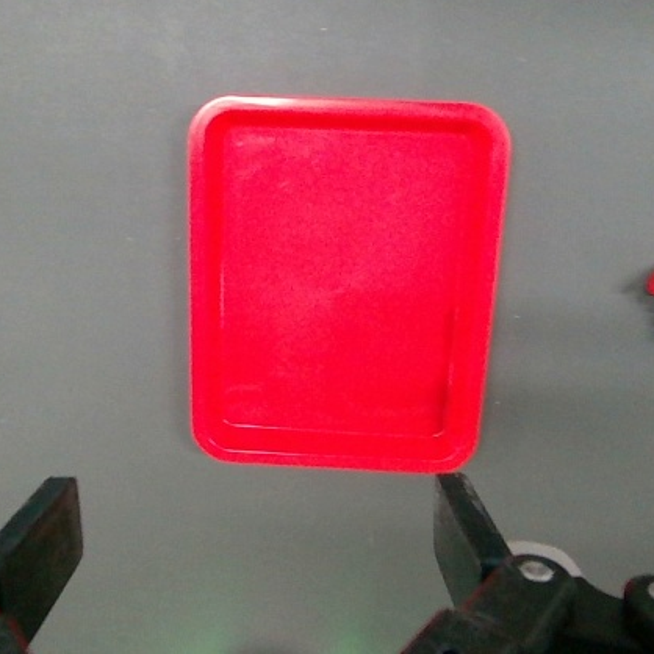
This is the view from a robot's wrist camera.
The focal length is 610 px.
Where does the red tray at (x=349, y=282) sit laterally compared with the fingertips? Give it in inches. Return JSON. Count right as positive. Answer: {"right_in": 2.3}
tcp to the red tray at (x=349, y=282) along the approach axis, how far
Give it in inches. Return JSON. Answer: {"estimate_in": 15.6}
